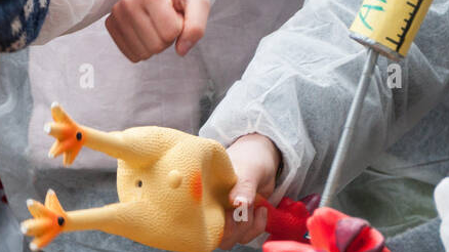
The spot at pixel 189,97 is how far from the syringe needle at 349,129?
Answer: 0.57 m
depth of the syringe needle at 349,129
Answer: The camera is 1.86 m from the syringe needle at 349,129.
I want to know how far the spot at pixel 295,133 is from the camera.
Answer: Roughly 2.02 m.
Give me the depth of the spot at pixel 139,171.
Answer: The spot at pixel 139,171 sits about 1.86 m away.
